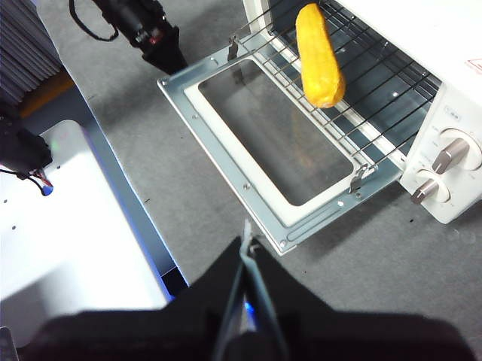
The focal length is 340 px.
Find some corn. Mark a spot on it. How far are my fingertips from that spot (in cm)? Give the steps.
Where the fingertips would meet: at (246, 244), depth ≈ 13.4 cm
Corn: at (320, 56), depth ≈ 35.3 cm
Ahead = object depth - fingertip depth = 35.3 - 13.4 = 21.9 cm
Right of the fingertips ≈ 7.6 cm
Down from the fingertips ≈ -15.3 cm
Distance = √(ahead² + right² + down²) = √(21.9² + 7.6² + (-15.3)²) = 27.8 cm
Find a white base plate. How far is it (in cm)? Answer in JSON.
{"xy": [76, 226], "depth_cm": 46.9}
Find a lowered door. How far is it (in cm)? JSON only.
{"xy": [222, 150], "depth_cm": 40.9}
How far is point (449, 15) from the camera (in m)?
0.244
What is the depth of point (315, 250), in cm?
39.4
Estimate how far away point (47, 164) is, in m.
0.515
